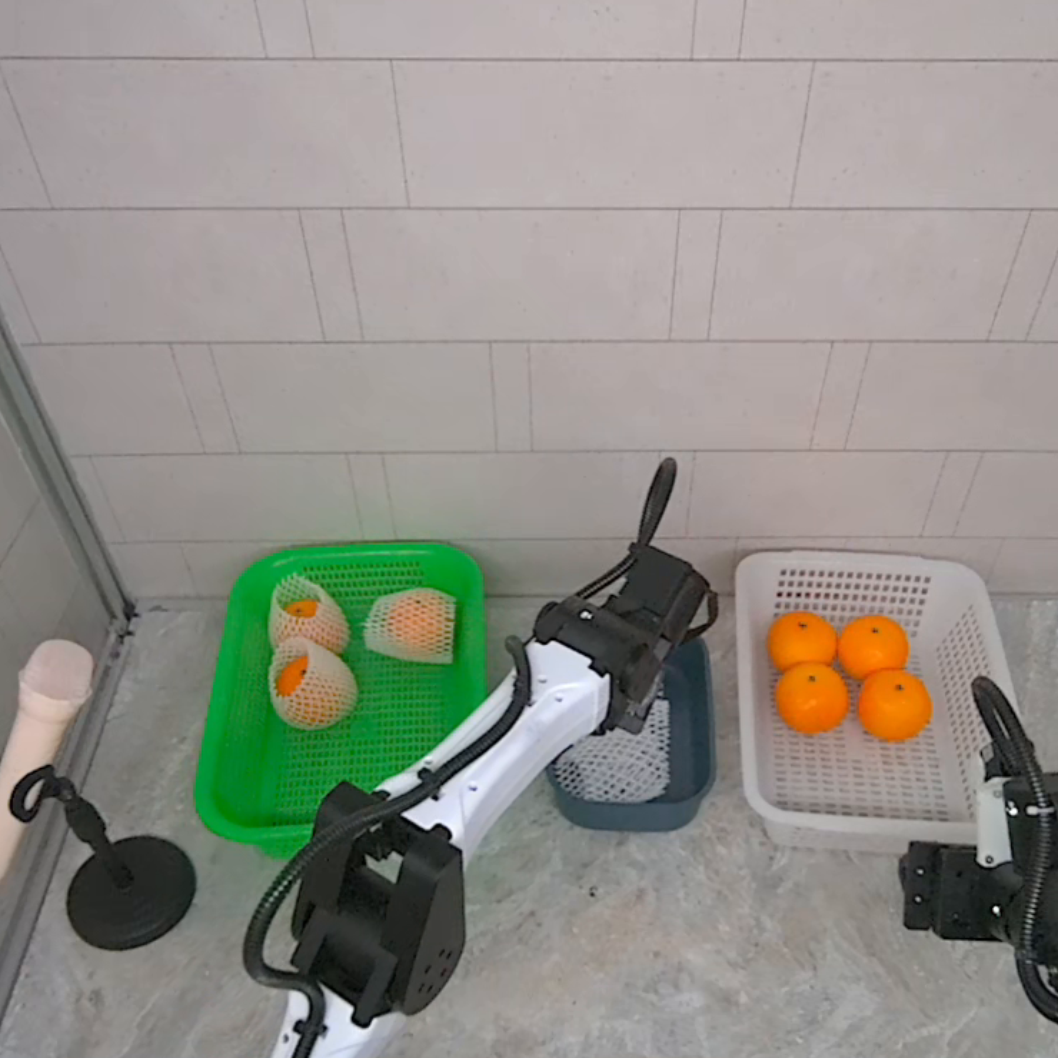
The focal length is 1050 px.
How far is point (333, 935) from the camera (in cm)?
62.8
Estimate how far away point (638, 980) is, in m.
0.930
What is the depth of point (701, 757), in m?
1.045
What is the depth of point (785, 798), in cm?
105.3
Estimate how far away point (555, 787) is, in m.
1.031
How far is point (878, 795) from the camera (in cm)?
105.1
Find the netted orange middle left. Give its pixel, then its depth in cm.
(312, 685), 104.5 cm
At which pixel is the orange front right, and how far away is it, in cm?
(789, 638), 113.2 cm
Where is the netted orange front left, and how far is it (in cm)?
(811, 698), 107.8 cm
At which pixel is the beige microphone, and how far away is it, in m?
(53, 678), 0.763 m
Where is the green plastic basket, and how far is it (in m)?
(263, 775), 1.057 m
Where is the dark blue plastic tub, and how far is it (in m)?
(688, 788), 1.041 m
